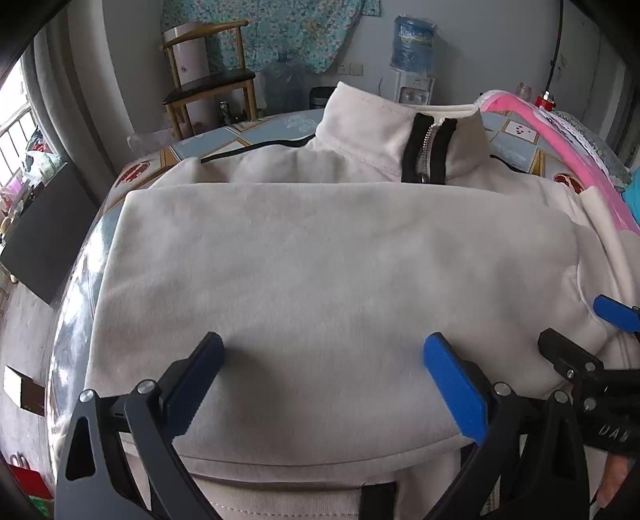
[INFO] the surface at 432,361 distance from viewpoint: 9.5 cm.
[INFO] depth at the surface at 320,131: 19.7 cm.
[INFO] depth reading for the surface at 171,273: 12.6 cm.
[INFO] the surface at 199,445 depth estimate: 8.1 cm.
[INFO] deeper object, the surface at 385,94 vs the surface at 223,319: The surface at 385,94.
[INFO] distance camera to the surface at 188,217: 14.9 cm.
[INFO] the surface at 432,361 to the surface at 188,217 straight line: 16.8 cm.
